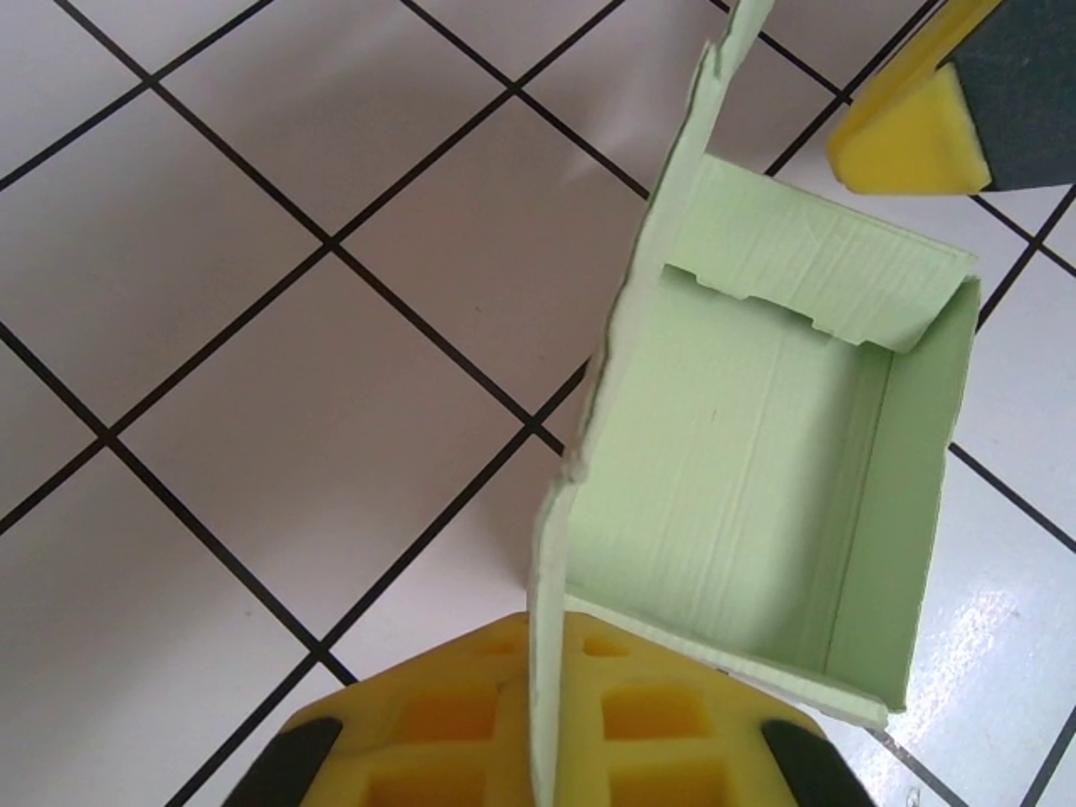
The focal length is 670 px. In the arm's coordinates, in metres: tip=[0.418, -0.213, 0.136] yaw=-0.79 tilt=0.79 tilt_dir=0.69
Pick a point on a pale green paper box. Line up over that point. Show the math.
Pale green paper box: pixel (742, 511)
Where the gripper would land: (504, 638)
Gap right in the picture ≈ 0.081 m
Gap up in the picture ≈ 0.041 m
Picture right, in the arm's axes = (cos(yaw), sin(yaw)) = (cos(-0.79), sin(-0.79)) = (0.704, -0.710)
Picture up, in the arm's axes = (-sin(yaw), cos(yaw)) = (0.710, 0.704)
Move = gap right × picture right + gap up × picture up = 0.081 × (0.704, -0.710) + 0.041 × (0.710, 0.704) = (0.086, -0.029) m
Target = tip + move = (0.418, -0.213) + (0.086, -0.029) = (0.504, -0.242) m
Distance to move = √(0.086² + (-0.029)²) = 0.091 m
Lined up before moving (within 0.02 m)? 0.091 ≥ 0.02, so no
